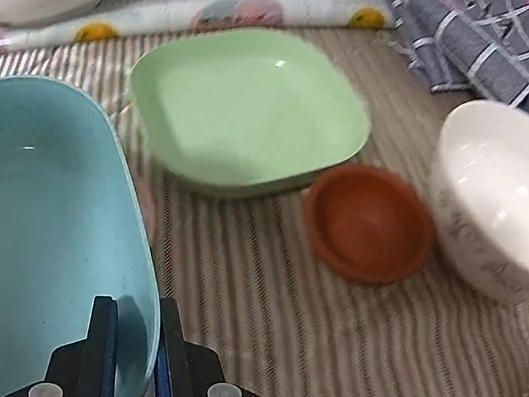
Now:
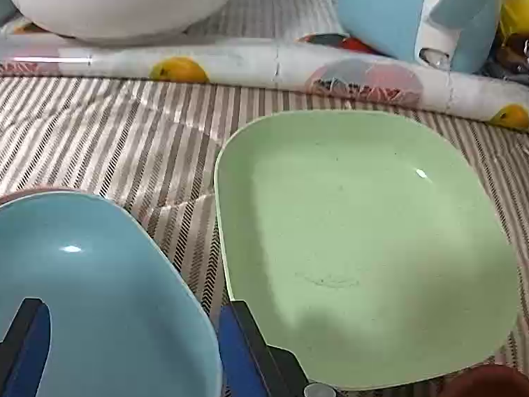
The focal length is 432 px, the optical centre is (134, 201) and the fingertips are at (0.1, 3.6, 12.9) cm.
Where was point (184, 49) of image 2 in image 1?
[96, 17]
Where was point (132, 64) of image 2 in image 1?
[60, 34]
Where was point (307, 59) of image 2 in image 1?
[190, 6]
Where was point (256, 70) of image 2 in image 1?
[151, 20]
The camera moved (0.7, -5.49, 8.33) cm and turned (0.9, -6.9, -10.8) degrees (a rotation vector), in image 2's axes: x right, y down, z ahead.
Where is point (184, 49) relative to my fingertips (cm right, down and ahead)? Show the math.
Match in image 1: (96, 17)
Lens distortion: too large to triangulate
Depth by eye ~ 26.7 cm
Right of the camera ~ 3.2 cm
Down from the camera ~ -9.8 cm
Offset = (right, down, depth) - fingertips = (3.2, -9.8, 26.7) - (0.1, 3.6, 12.9) = (3.1, -13.4, 13.8) cm
Would closing now pinch that exact spot? no
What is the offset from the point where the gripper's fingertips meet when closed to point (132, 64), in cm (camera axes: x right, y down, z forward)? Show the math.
Match in image 1: (60, 34)
Lens distortion: too large to triangulate
Depth by eye ~ 27.5 cm
Right of the camera ~ -0.1 cm
Down from the camera ~ -9.0 cm
Offset = (right, down, depth) - fingertips = (-0.1, -9.0, 27.5) - (0.1, 3.6, 12.9) = (-0.2, -12.6, 14.6) cm
Would closing now pinch that exact spot? no
